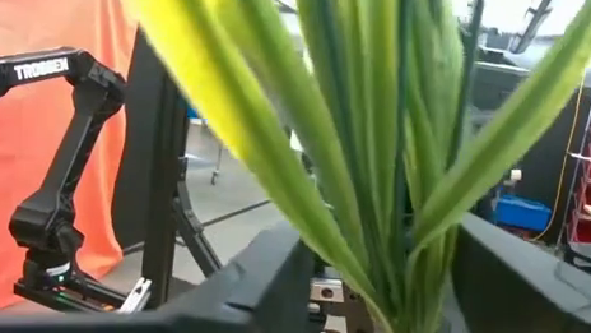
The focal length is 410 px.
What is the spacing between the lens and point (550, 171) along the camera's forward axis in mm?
3668

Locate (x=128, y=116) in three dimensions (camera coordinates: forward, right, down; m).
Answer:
(2.646, -1.020, -0.308)

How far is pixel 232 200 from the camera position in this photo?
4.206 m

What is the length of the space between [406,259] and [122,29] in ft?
8.841

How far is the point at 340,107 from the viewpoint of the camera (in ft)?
0.265

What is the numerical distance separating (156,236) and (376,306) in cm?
57.4

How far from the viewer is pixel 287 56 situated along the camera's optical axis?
75 mm

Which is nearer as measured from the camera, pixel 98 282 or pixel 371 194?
pixel 371 194

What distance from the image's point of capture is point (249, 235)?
3.407 meters

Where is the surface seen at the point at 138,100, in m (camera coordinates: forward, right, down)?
(2.692, -0.978, -0.418)

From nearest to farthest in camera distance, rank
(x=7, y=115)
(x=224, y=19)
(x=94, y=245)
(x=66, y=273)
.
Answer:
(x=224, y=19) < (x=66, y=273) < (x=7, y=115) < (x=94, y=245)

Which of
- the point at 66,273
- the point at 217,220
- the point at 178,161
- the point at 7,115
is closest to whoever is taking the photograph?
the point at 178,161

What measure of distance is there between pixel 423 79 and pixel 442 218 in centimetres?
2.9

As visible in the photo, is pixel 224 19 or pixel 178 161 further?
pixel 178 161

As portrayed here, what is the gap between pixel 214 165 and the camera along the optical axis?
5181mm

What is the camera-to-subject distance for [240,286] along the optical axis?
6.6cm

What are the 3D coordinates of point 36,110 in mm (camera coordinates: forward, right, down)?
(2115, -1241, -273)

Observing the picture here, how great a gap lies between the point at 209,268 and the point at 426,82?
0.545 metres

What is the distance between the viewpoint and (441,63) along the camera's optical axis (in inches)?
3.17

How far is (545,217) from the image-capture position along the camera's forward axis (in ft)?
11.604

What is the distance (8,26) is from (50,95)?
0.345 metres
